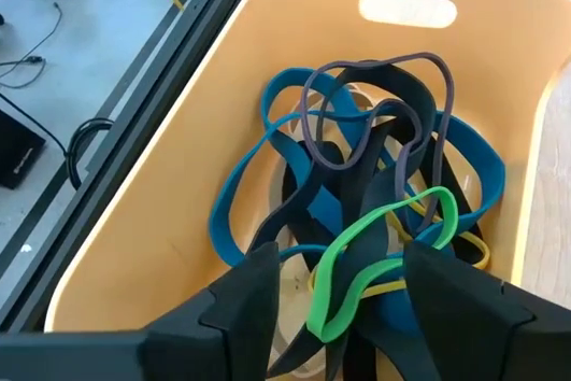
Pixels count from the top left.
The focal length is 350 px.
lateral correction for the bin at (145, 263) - left
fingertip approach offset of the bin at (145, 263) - 2.4 cm
